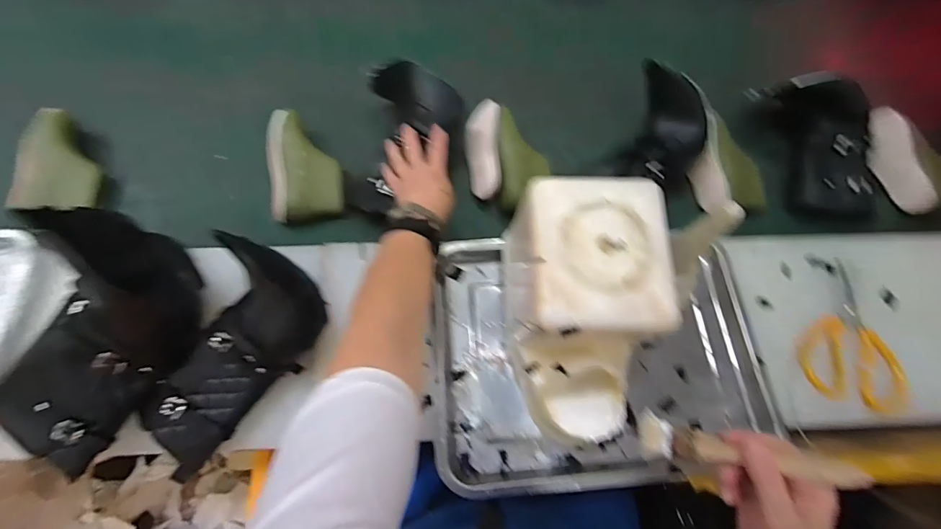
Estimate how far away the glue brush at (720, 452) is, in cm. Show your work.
Edges: (636, 426), (869, 487)
Real size parallel to the image plane ≈ 18.0 cm
Size in the image = √((869 - 636)² + (487 - 426)²) = 241 px
Focal length ≈ 440 px
Distance from the camera = focal length × real size / size in the image = 440 × 18.0 / 241 = 32.9 cm
